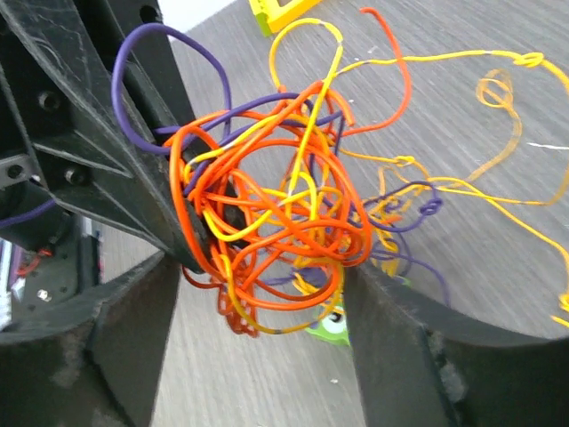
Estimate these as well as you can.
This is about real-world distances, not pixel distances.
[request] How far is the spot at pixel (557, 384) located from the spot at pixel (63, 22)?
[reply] About 13.8 cm, straight-line.
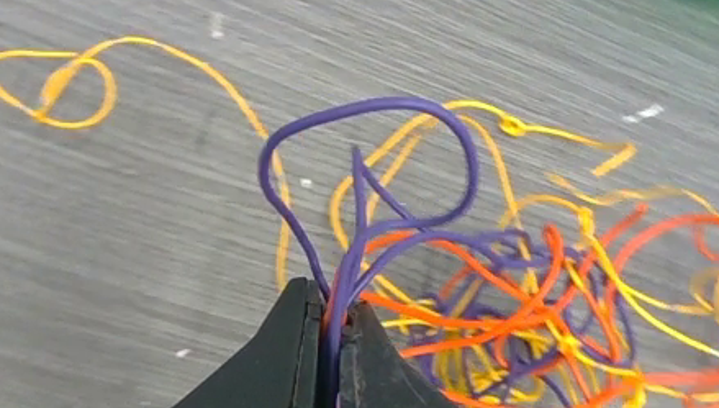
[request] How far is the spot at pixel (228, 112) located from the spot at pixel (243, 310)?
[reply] About 7.1 cm, straight-line.
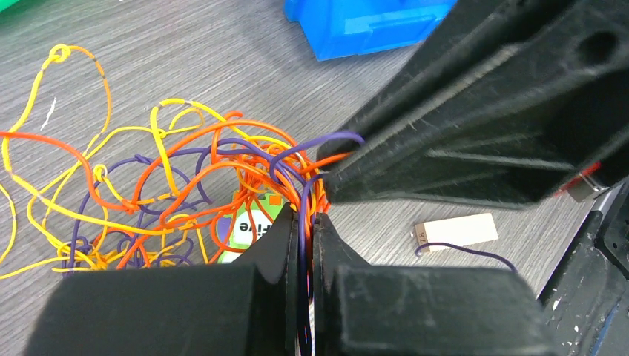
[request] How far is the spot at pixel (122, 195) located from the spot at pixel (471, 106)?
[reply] About 22.5 cm, straight-line.
